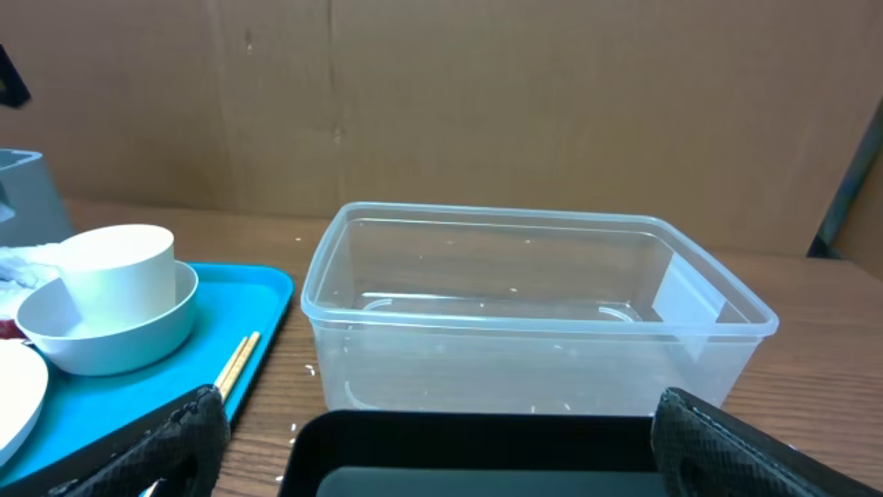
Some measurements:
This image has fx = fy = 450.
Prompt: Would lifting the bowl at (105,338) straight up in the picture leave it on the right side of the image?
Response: no

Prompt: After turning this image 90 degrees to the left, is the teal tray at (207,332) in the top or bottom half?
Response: bottom

